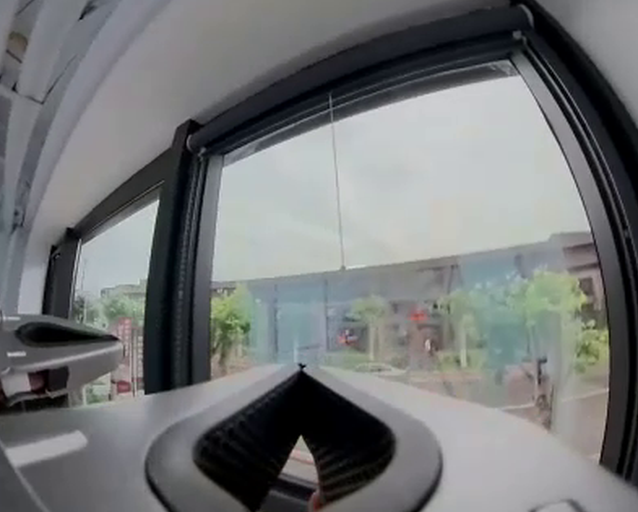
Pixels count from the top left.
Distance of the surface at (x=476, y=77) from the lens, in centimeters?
37.8 cm
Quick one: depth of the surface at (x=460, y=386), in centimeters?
32.5 cm
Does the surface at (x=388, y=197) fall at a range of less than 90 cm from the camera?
yes
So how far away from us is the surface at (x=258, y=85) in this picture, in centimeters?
55.9 cm
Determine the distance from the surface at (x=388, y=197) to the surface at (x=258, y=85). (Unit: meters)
0.474 m
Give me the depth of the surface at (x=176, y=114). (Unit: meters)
0.615 m
